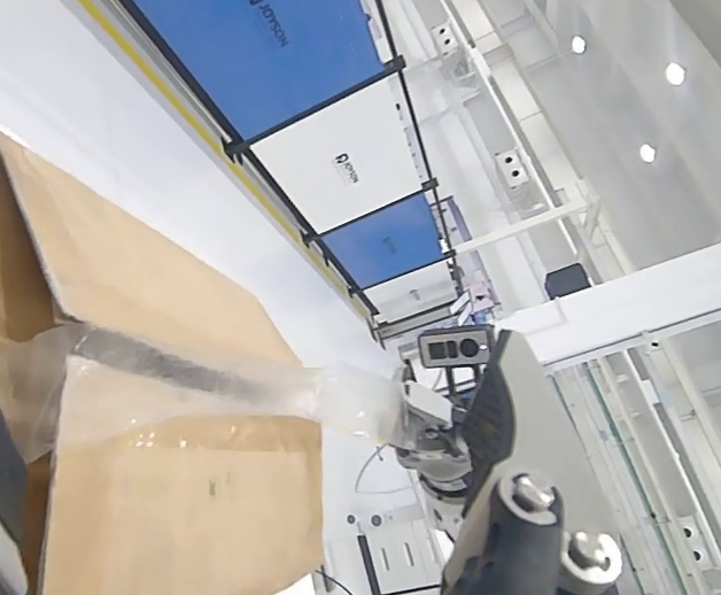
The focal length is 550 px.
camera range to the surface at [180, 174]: 250 centimetres
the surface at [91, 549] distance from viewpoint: 19 centimetres
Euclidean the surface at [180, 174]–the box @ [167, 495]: 246 centimetres
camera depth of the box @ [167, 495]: 25 centimetres
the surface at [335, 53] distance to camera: 299 centimetres
